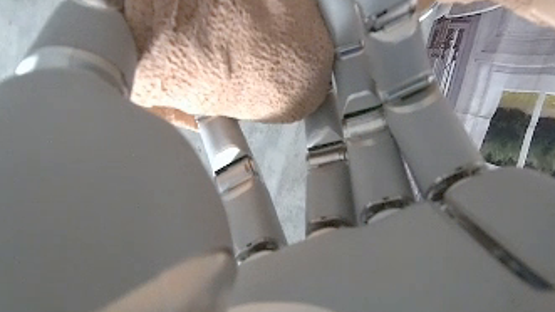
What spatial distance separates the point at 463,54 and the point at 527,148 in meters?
0.216

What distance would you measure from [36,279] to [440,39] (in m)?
0.848

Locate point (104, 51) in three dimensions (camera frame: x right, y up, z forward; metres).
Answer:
(-0.035, 0.020, 0.075)

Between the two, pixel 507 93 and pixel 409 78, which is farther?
pixel 507 93

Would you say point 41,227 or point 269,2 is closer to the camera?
point 41,227

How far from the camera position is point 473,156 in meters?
0.087

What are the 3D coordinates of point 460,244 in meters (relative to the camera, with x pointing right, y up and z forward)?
(0.031, -0.013, 0.064)

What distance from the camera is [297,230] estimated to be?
37.73 inches

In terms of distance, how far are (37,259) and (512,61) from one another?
759mm

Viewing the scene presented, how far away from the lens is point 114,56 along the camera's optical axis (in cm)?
7.6

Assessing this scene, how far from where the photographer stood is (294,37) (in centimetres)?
10.8

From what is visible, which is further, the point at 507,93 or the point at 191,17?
the point at 507,93

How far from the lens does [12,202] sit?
1.79 inches

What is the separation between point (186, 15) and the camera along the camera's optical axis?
92mm

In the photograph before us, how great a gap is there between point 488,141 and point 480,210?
0.682 metres

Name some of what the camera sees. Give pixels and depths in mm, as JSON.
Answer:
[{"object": "wrap", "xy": [207, 19], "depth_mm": 95}]

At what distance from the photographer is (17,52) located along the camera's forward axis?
644 millimetres

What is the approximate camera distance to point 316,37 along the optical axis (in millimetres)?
113
